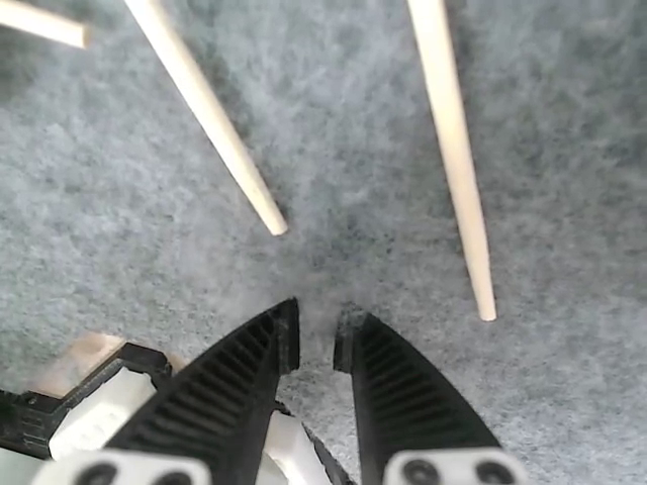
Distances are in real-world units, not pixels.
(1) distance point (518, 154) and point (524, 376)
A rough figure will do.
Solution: Approximately 7cm
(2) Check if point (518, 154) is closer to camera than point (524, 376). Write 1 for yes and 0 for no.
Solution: 1
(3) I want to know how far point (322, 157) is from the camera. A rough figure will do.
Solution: Approximately 11cm
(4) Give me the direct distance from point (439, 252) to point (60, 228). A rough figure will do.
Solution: Approximately 11cm
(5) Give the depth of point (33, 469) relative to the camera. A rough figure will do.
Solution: Approximately 20cm
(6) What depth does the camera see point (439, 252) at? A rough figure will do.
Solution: Approximately 12cm
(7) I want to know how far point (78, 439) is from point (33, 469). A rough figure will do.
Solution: Approximately 6cm
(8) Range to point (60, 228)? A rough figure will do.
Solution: Approximately 13cm
